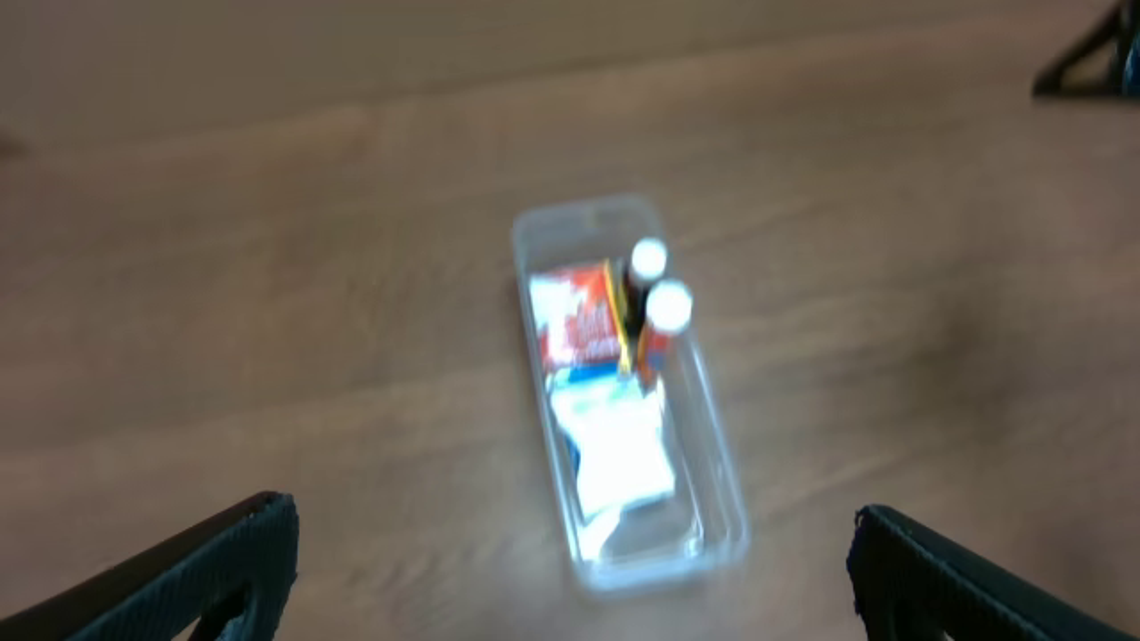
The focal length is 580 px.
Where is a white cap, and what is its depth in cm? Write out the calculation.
Pixel: (670, 296)
Endpoints: (669, 280), (669, 333)
Size in pixels = 333 - 280 = 53 px
Physical size ≈ 4.2 cm
Depth = focal length × physical size / size in pixels = 580 × 4.2 / 53 = 46.0 cm
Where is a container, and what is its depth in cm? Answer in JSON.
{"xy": [654, 543], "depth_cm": 50.0}
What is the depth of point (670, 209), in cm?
63.3
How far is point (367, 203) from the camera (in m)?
0.633
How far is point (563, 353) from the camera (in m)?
0.501
